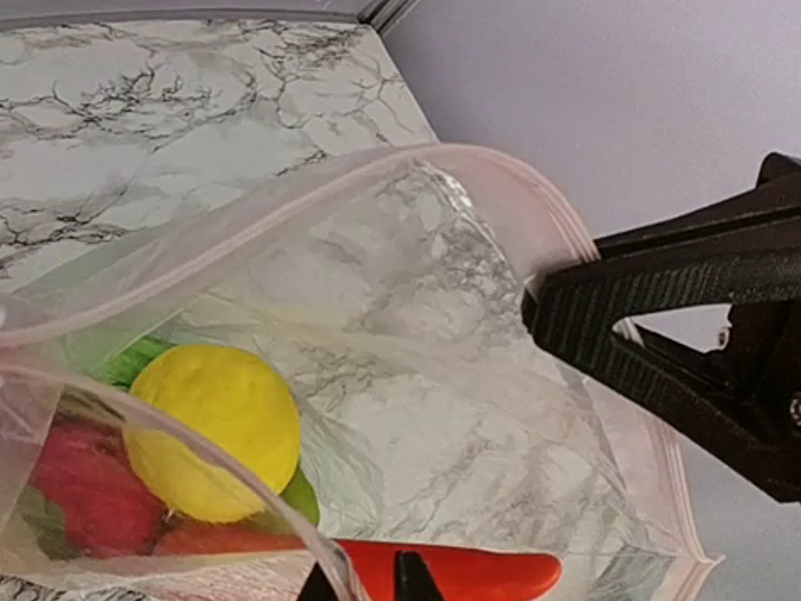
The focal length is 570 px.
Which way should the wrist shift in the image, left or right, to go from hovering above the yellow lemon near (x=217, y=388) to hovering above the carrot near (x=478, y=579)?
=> right
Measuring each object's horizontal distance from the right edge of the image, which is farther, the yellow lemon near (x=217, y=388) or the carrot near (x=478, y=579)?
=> the yellow lemon
